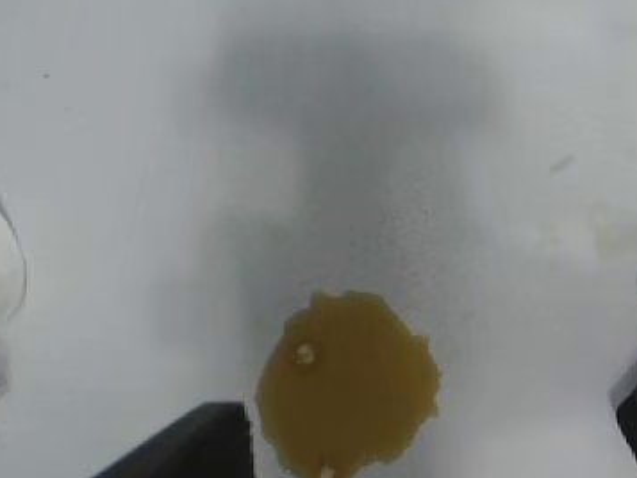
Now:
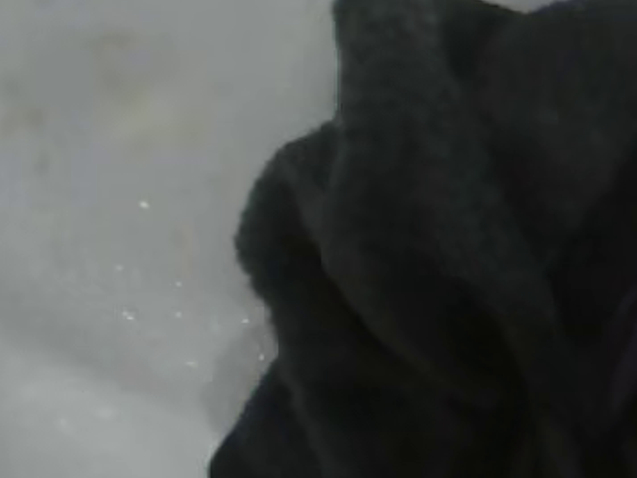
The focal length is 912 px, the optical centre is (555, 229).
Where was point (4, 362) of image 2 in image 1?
[520, 356]
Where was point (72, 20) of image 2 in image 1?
[582, 197]
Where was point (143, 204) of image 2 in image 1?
[601, 282]
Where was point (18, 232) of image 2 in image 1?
[540, 292]
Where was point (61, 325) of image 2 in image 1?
[552, 339]
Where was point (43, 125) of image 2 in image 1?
[561, 243]
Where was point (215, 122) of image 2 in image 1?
out of view
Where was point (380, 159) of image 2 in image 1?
out of view
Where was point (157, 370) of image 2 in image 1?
[595, 365]
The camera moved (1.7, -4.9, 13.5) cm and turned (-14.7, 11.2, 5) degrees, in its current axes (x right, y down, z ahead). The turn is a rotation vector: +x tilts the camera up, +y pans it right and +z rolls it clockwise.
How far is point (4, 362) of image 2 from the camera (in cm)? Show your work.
In image 1: (520, 356)
Lens distortion: too large to triangulate
Depth ≈ 13.6 cm
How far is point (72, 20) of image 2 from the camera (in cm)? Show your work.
In image 1: (582, 197)
Lens distortion: small
With the camera's turn undone = (582, 197) rotated by (14.7, -11.2, -5) degrees = (385, -42)
Shift in x = 385 - 72 = 313 px
Pixels from centre = 385 - 555 = -170 px
Depth = (focal length · move right - pixels from centre · move ahead) / shift = (912 · 1.7 - (-170) · 13.5) / 313 = (1550.4 - (-2295)) / 313 = 3845.4 / 313 = 12.3 cm
